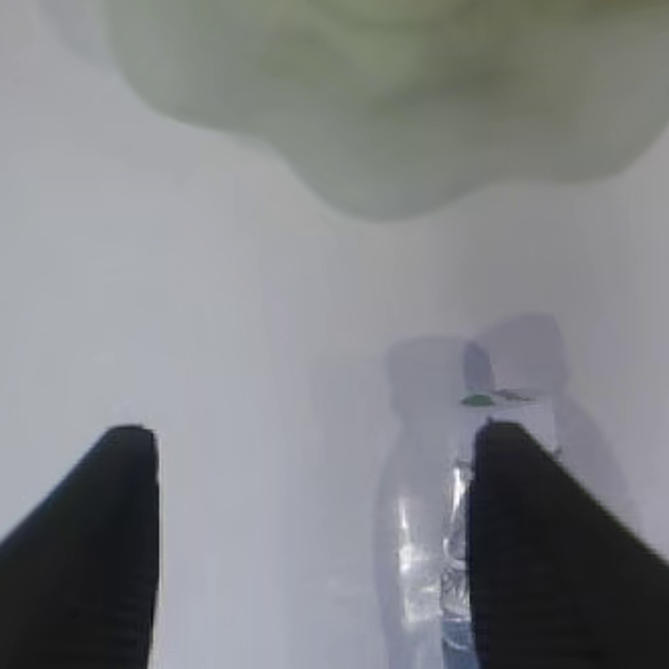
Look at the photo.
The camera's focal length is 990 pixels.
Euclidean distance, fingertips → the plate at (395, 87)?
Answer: Around 23.5 centimeters.
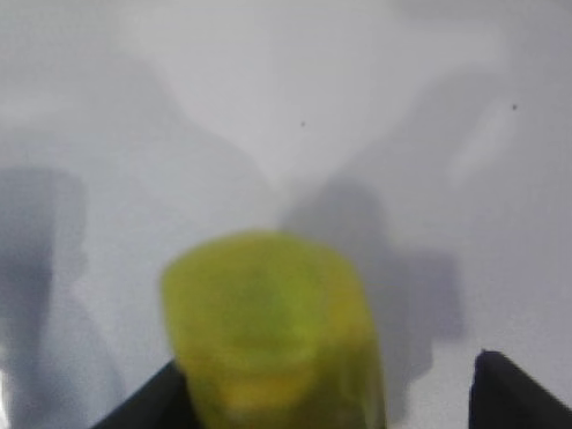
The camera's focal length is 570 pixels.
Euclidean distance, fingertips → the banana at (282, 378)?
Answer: Around 2.3 centimeters.
